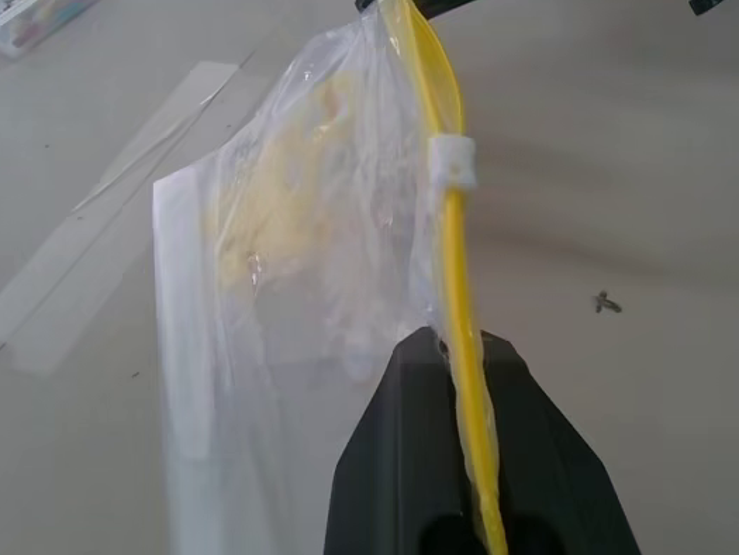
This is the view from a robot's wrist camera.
- So which is further, point (2,257) or point (524,389)? Return JSON.
- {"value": "point (2,257)"}
- Give me the range from the camera to point (432,357). Give it in centimetres. Return JSON.
- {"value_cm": 7.7}
- Quick check: how far is point (432,357) from point (186,338) (centimetres)? Return JSON.
- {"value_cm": 14.3}
- Does point (186,338) fall at a range of less than 10 cm from the camera? Return JSON.
- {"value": false}
- Tell me the distance between point (182,430) and point (524,389). Give it in centimetres. Return JSON.
- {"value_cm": 13.7}
- Hey, which is nearer the camera, point (182,430) or point (37,264)? Return JSON.
- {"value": "point (182,430)"}
